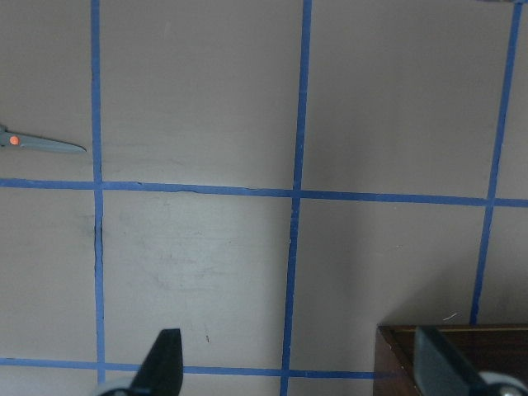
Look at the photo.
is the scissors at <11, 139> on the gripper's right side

No

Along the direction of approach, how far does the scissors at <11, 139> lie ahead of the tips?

The scissors at <11, 139>: 29.9 cm.

